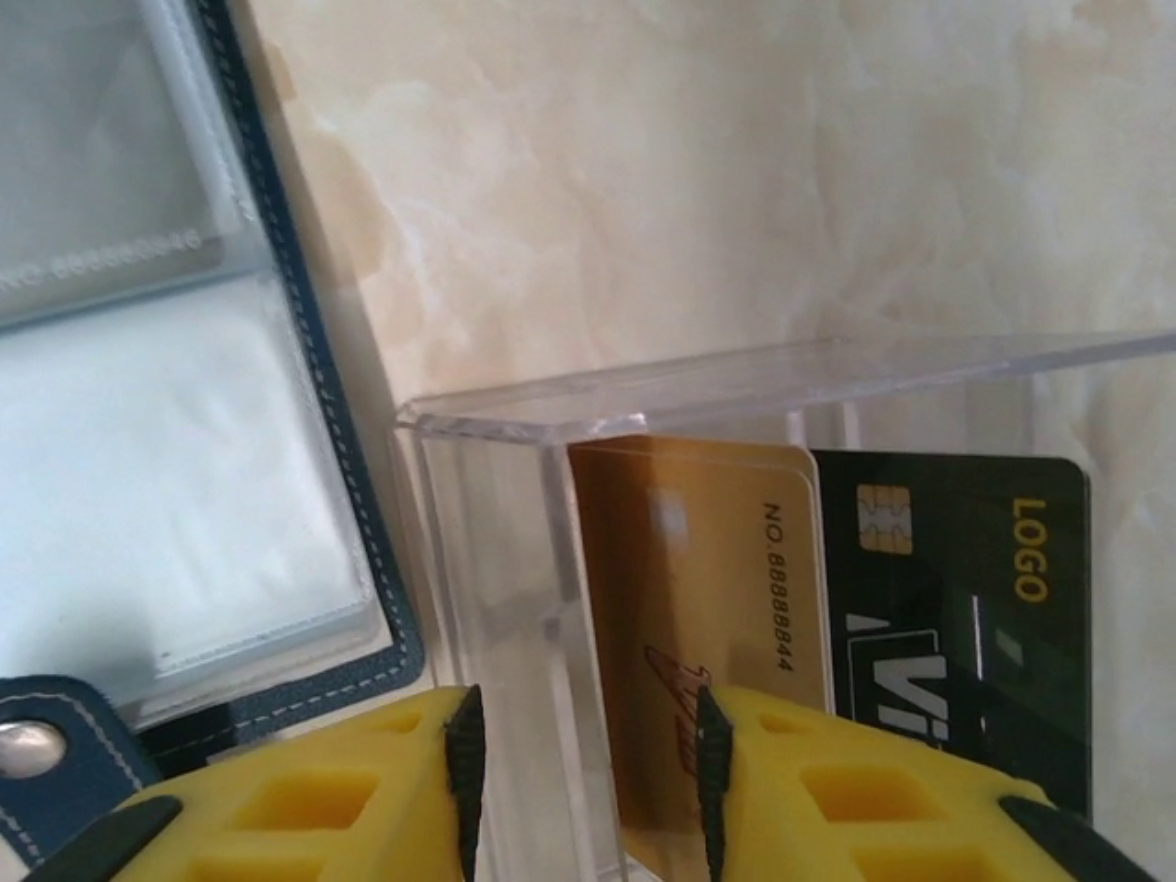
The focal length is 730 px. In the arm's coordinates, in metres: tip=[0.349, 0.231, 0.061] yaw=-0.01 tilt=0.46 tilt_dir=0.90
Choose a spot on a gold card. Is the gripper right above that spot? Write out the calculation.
Gold card: at (701, 531)
Going straight down, the gripper lands at: (516, 608)
Error right in the image ≈ 0.021 m
Error up in the image ≈ 0.022 m
Image right, in the arm's axes = (cos(yaw), sin(yaw)) = (cos(-0.01), sin(-0.01)) = (1.000, -0.010)
Image up, in the arm's axes = (-sin(yaw), cos(yaw)) = (0.010, 1.000)
Move = error right * image right + error up * image up = 0.021 * (1.000, -0.010) + 0.022 * (0.010, 1.000) = (0.021, 0.022) m
New position = tip + move = (0.349, 0.231) + (0.021, 0.022) = (0.370, 0.253) m
Distance to move = sqrt(0.021^2 + 0.022^2) = 0.030 m
Lined up (within 0.02 m)? 0.030 >= 0.02, so no
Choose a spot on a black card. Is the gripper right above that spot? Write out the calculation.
Black card: at (958, 555)
Going straight down, the gripper lands at: (516, 608)
Error right in the image ≈ 0.056 m
Error up in the image ≈ 0.019 m
Image right, in the arm's axes = (cos(yaw), sin(yaw)) = (cos(-0.01), sin(-0.01)) = (1.000, -0.010)
Image up, in the arm's axes = (-sin(yaw), cos(yaw)) = (0.010, 1.000)
Move = error right * image right + error up * image up = 0.056 * (1.000, -0.010) + 0.019 * (0.010, 1.000) = (0.056, 0.018) m
New position = tip + move = (0.349, 0.231) + (0.056, 0.018) = (0.405, 0.249) m
Distance to move = sqrt(0.056^2 + 0.018^2) = 0.059 m
Lined up (within 0.02 m)? 0.059 >= 0.02, so no
